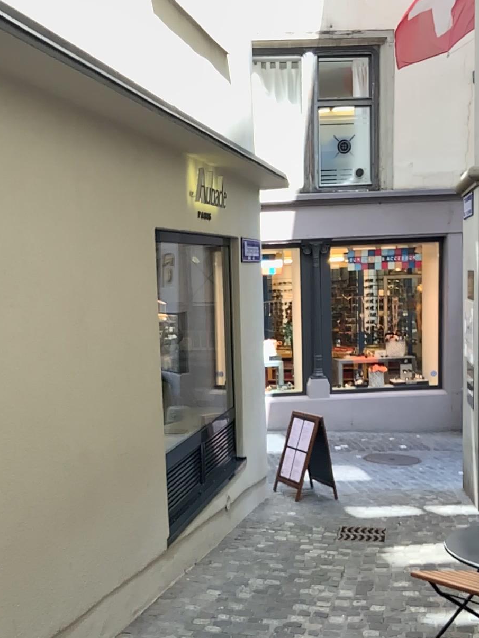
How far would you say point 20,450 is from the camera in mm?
3298

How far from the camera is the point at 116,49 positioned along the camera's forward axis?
14.8 ft

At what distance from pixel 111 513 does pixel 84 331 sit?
1003mm

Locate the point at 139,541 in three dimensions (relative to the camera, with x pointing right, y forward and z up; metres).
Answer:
(-0.56, 4.66, -1.24)

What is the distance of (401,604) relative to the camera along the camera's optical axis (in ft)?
15.5

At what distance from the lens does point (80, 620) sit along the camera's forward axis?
152 inches

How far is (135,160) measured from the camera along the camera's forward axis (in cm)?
479

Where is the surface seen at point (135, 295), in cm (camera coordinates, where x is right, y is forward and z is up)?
(-56, 464, 13)

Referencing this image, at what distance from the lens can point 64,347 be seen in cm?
370

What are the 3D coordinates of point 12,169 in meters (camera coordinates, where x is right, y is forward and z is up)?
(-0.88, 3.32, 0.58)

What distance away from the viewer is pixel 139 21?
491 cm

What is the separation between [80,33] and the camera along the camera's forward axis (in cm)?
404

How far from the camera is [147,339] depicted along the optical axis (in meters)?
4.75
